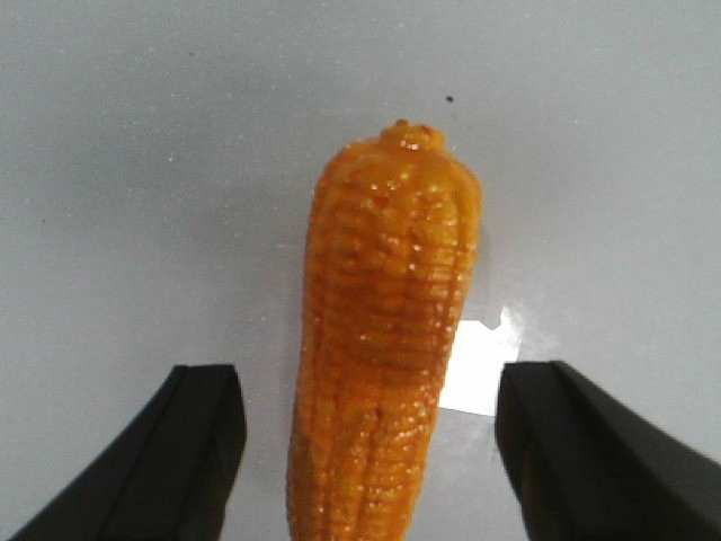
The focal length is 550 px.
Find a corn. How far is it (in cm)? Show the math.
Pixel: (391, 241)
Opposite edges: (304, 325), (451, 342)
Span in pixels = √((451 − 304)² + (342 − 325)²) = 148 px
True span ≈ 3.5 cm
Depth = focal length × true span ÷ span in pixels = 550 × 3.5 ÷ 148 = 13.0 cm
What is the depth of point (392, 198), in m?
0.119
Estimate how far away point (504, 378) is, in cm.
11.1
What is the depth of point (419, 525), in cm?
18.5
